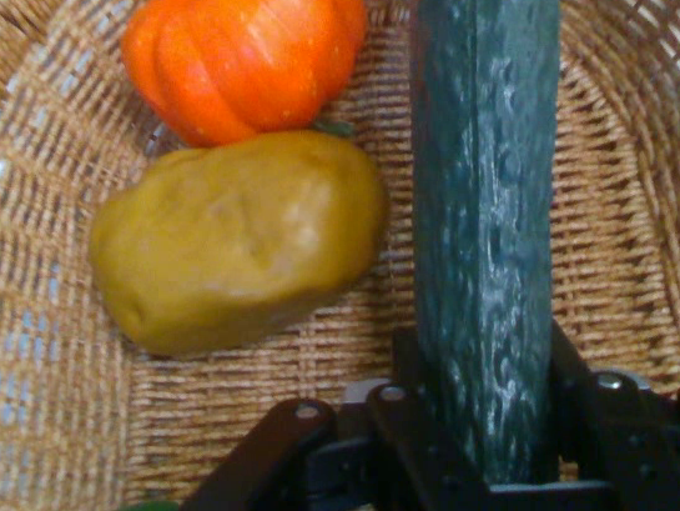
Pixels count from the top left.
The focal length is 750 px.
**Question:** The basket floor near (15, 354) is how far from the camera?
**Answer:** 0.235 m.

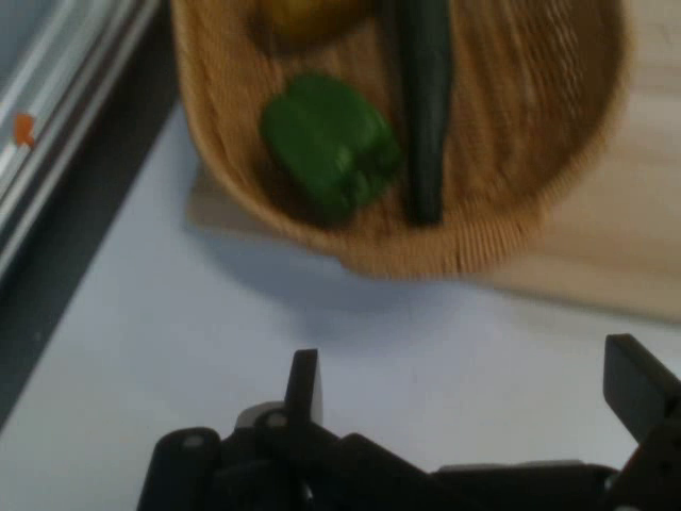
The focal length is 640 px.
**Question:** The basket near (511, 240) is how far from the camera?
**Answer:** 0.346 m.

